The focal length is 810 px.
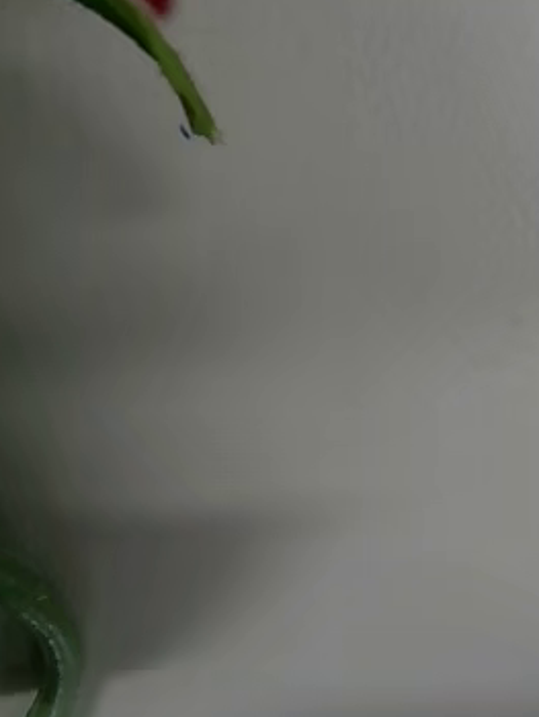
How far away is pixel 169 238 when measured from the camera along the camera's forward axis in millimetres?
91

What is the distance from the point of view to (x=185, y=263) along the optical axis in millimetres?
92

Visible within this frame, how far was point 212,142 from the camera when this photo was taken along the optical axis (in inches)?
3.40

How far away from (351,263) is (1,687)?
0.09 metres

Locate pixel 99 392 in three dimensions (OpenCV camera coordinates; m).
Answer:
(-0.021, 0.004, 0.099)

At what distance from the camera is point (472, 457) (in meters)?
0.10

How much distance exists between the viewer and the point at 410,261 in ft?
0.29

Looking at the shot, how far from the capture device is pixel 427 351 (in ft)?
0.30

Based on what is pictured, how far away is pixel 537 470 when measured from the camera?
95 millimetres

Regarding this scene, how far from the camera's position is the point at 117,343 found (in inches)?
3.80

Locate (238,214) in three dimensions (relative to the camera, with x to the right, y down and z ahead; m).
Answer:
(-0.003, -0.016, 0.089)

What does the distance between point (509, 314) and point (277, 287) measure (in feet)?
0.09

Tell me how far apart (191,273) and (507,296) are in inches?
1.39

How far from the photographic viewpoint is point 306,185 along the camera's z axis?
0.09 metres

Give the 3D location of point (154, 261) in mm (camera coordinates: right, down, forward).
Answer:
(-13, -11, 92)
